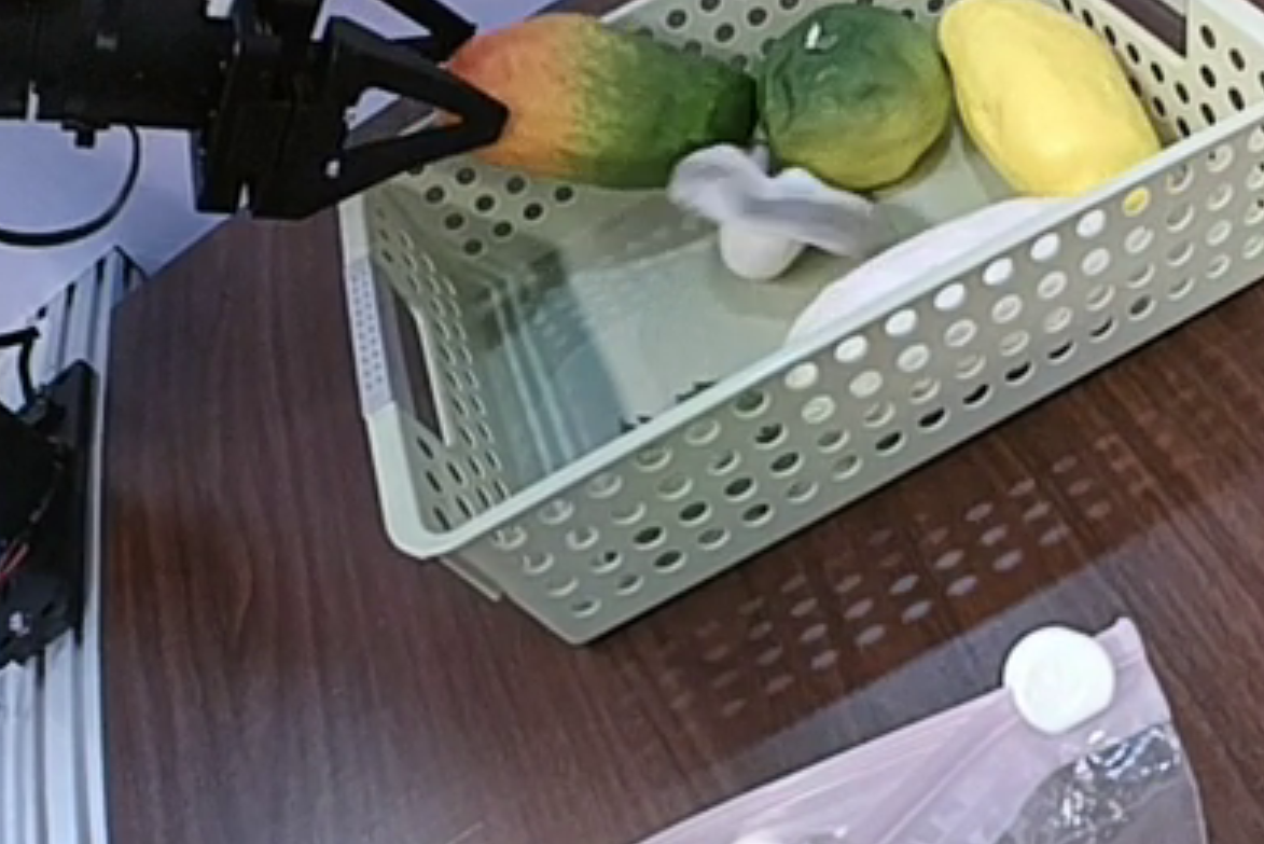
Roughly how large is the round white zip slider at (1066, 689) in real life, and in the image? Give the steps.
Actual size ≈ 1.6 cm
Edge pixels: (1038, 633), (1083, 722)
Size in pixels = √((1083 − 1038)² + (722 − 633)²) = 100 px
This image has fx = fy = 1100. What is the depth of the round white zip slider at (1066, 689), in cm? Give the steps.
Distance = focal length × actual size ÷ size in pixels = 1100 × 1.6 ÷ 100 = 17.6 cm
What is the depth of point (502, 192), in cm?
42.9
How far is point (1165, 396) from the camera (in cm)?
32.3
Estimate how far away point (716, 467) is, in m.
0.30
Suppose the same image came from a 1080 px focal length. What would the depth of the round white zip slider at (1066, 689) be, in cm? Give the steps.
Distance = focal length × actual size ÷ size in pixels = 1080 × 1.6 ÷ 100 = 17.3 cm
